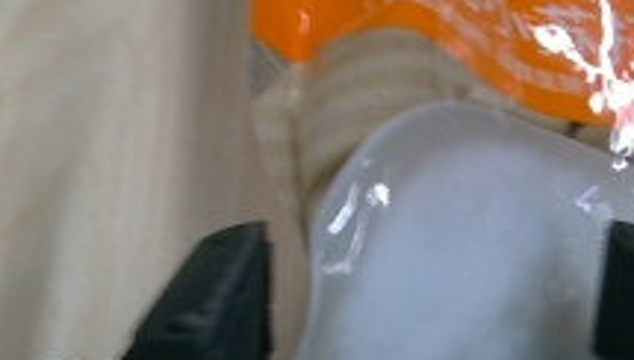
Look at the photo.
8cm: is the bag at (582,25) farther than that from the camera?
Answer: Yep.
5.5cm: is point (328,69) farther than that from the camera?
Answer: Yep.
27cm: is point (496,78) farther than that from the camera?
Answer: Nope.
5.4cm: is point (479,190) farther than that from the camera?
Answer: Yep.
